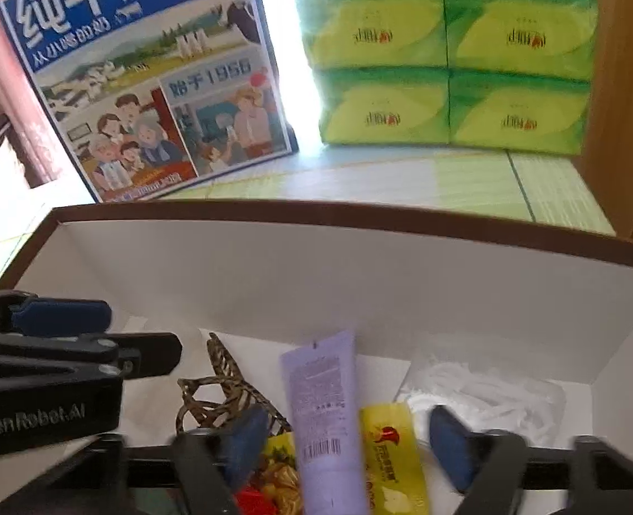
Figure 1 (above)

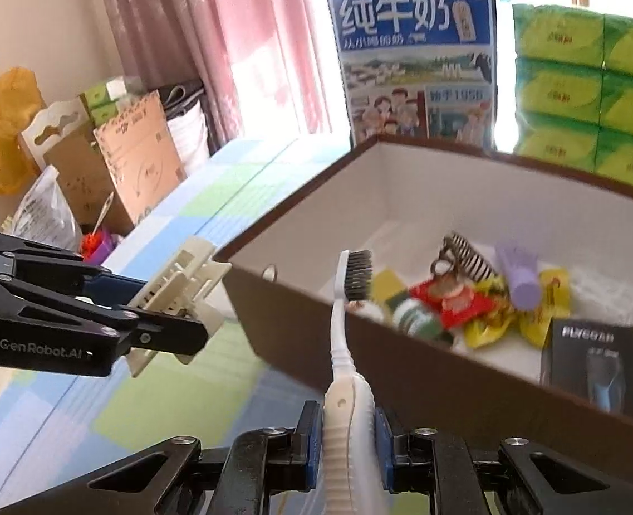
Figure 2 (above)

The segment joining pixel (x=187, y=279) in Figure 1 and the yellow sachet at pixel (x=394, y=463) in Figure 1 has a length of 0.156 m.
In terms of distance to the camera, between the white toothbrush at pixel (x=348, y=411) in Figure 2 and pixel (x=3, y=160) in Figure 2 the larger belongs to pixel (x=3, y=160) in Figure 2.
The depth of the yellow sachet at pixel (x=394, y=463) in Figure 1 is 0.178 m.
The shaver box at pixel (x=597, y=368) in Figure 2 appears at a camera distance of 0.240 m.
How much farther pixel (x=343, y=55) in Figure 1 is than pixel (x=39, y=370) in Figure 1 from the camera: 0.258 m.
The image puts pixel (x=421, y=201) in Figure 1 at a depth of 0.343 m.
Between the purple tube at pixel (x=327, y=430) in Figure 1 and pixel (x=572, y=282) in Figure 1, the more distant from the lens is the purple tube at pixel (x=327, y=430) in Figure 1.
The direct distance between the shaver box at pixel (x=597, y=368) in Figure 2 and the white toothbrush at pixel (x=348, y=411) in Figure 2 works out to 0.222 m.
